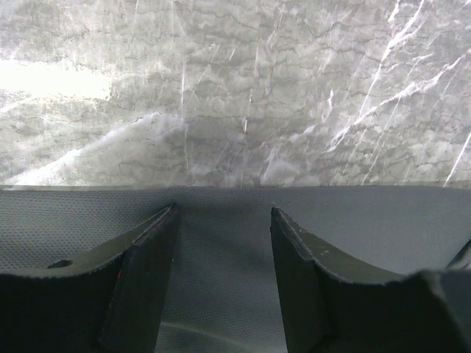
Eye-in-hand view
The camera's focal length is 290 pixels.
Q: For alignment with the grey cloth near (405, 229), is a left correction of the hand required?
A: no
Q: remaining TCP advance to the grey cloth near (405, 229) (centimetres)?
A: 2.8 centimetres.
